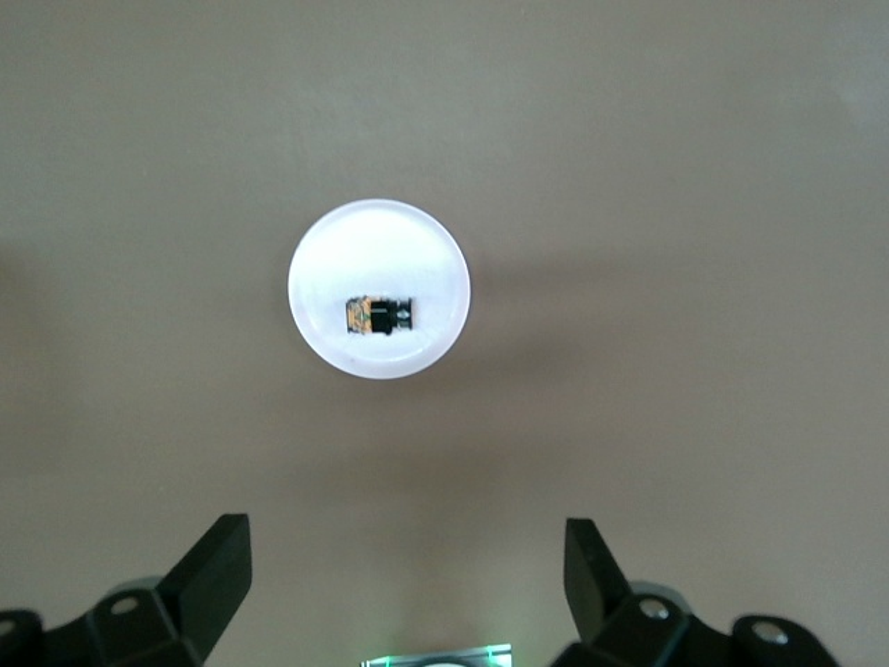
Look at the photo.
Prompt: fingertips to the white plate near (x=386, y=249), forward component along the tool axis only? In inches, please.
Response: 15.8 inches.

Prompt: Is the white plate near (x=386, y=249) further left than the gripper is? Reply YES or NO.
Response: YES.

